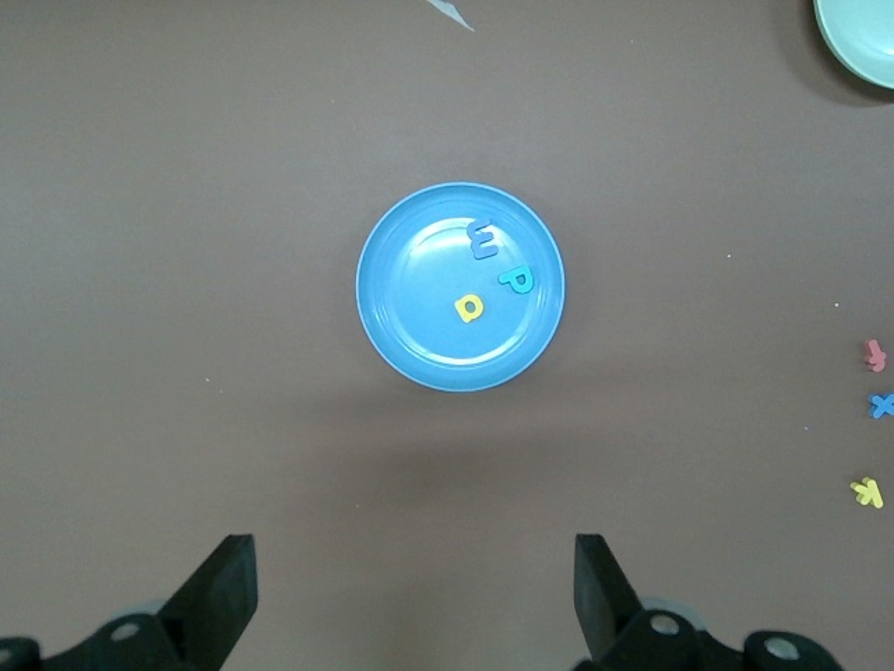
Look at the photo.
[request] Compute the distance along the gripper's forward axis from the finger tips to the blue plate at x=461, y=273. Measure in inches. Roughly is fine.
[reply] About 15 inches.
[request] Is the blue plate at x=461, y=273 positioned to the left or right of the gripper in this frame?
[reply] The blue plate at x=461, y=273? right.
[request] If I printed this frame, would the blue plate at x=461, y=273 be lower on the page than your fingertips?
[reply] No.
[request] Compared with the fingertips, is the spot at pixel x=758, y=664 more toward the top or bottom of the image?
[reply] The spot at pixel x=758, y=664 is nearer the bottom of the image than the fingertips.
